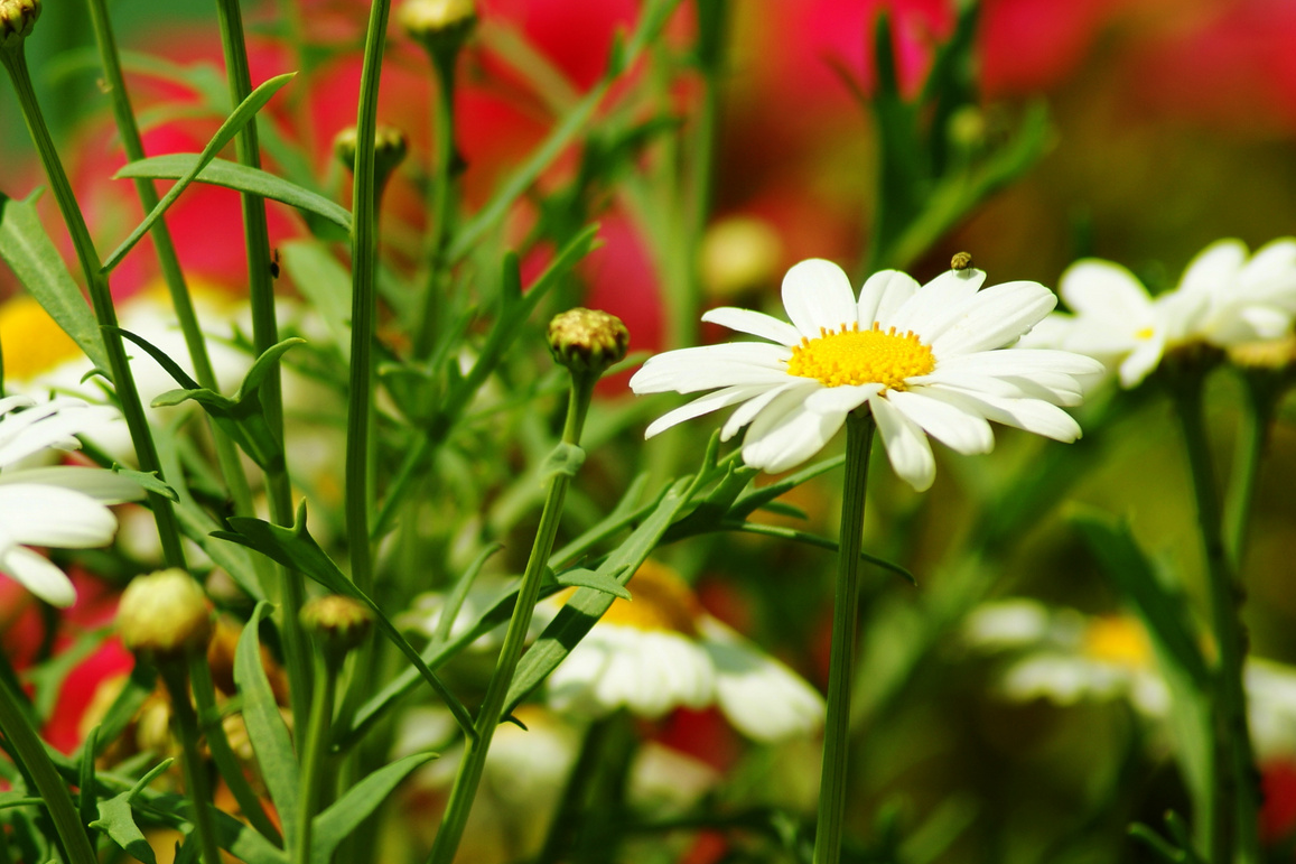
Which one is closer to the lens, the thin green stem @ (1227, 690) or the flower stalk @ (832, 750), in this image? flower stalk
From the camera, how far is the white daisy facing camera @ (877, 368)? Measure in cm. 20.9
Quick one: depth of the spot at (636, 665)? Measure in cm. 28.6
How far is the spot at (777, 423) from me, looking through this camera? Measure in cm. 20.6
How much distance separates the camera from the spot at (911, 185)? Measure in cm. 32.5
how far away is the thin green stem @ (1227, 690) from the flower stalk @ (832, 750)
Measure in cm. 7.6
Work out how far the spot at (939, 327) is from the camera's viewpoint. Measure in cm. 21.5
